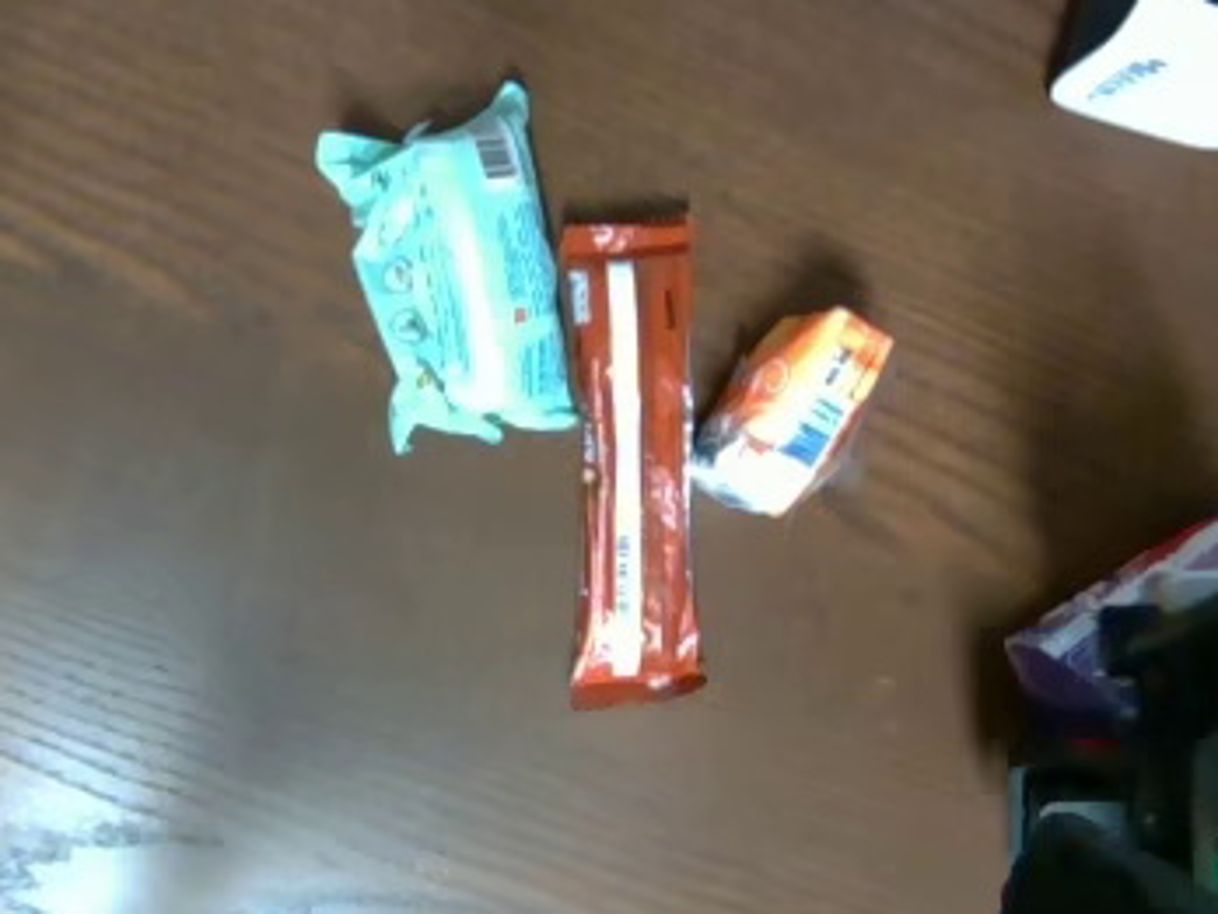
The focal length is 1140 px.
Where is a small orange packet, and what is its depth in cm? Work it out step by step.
Location: (631, 274)
Edge pixels: (625, 227), (636, 703)
Span in the image = √((636 - 625)² + (703 - 227)²) = 476 px
Physical span ≈ 17.7 cm
Distance = focal length × physical span / span in the image = 1140 × 17.7 / 476 = 42.4 cm
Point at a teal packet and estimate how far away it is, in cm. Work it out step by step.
Location: (442, 194)
Edge pixels: (362, 285), (552, 254)
Span in the image = √((552 - 362)² + (285 - 254)²) = 193 px
Physical span ≈ 6.8 cm
Distance = focal length × physical span / span in the image = 1140 × 6.8 / 193 = 40.2 cm
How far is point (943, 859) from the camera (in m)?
0.459
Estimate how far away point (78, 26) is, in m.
0.407
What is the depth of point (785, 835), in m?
0.451
